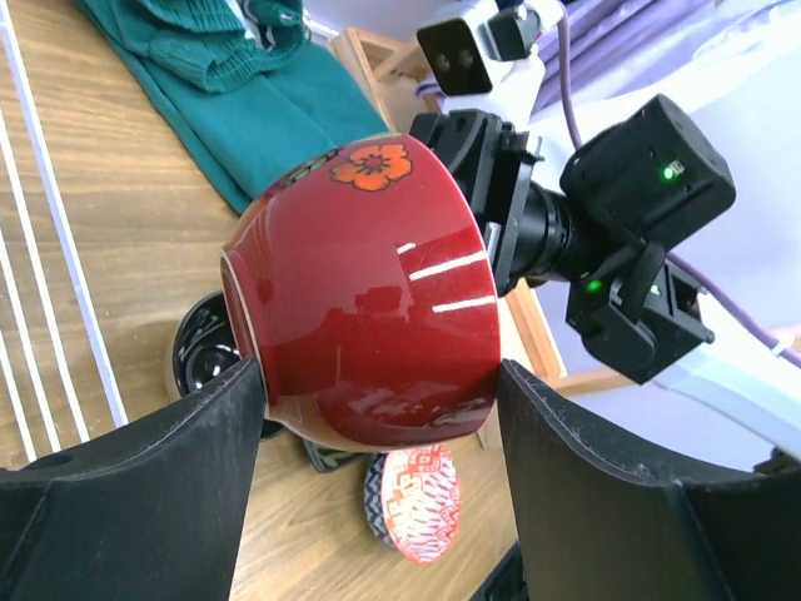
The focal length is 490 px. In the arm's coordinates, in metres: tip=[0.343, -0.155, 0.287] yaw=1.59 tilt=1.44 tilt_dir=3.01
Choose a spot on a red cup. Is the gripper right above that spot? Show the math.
Red cup: pixel (359, 284)
Spot straight below the gripper: (382, 368)
Error right in the image ≈ -0.023 m
Error up in the image ≈ 0.013 m
Image right, in the arm's axes = (cos(yaw), sin(yaw)) = (cos(1.59), sin(1.59)) = (-0.019, 1.000)
Image up, in the arm's axes = (-sin(yaw), cos(yaw)) = (-1.000, -0.019)
Move = error right × image right + error up × image up = -0.023 × (-0.019, 1.000) + 0.013 × (-1.000, -0.019) = (-0.013, -0.023) m
New position = tip + move = (0.343, -0.155) + (-0.013, -0.023) = (0.330, -0.178) m
Length of the move = √((-0.013)² + (-0.023)²) = 0.026 m
Lined up (within 0.02 m)? 0.026 ≥ 0.02, so no
